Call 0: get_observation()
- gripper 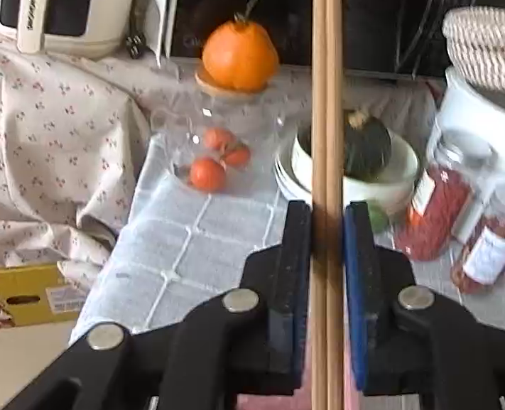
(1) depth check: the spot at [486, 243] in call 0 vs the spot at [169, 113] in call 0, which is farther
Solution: spot at [169, 113] in call 0
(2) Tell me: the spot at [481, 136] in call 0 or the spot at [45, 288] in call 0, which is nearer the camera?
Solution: spot at [481, 136] in call 0
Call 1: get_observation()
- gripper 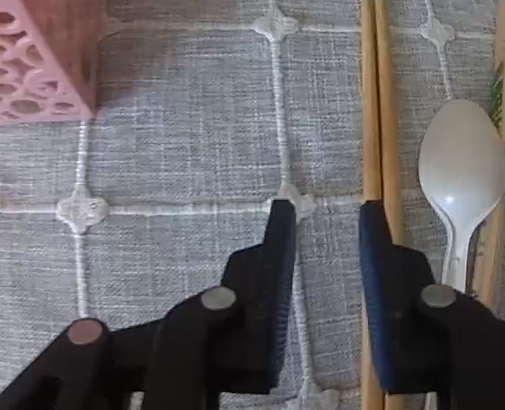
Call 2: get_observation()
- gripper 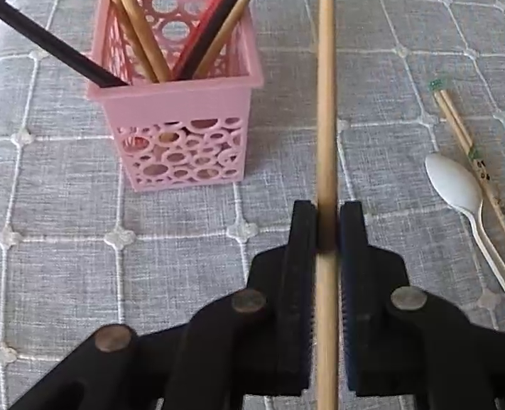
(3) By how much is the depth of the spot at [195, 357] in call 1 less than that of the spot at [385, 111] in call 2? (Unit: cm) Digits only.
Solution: 23.0
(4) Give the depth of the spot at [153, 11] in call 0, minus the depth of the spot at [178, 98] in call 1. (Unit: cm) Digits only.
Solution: 39.1
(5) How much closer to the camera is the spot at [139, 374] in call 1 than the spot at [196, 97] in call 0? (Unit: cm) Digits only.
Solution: 40.0
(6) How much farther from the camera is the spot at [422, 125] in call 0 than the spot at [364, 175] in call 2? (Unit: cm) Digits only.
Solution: 43.7
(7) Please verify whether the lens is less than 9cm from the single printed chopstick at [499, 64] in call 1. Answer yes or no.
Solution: no
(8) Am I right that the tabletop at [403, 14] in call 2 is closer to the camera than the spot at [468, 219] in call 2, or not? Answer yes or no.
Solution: no
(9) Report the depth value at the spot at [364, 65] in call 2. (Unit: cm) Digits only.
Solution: 31.8
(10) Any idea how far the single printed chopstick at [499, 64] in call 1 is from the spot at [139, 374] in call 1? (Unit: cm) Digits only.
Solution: 18.3
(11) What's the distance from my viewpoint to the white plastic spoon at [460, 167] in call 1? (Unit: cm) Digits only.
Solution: 14.6
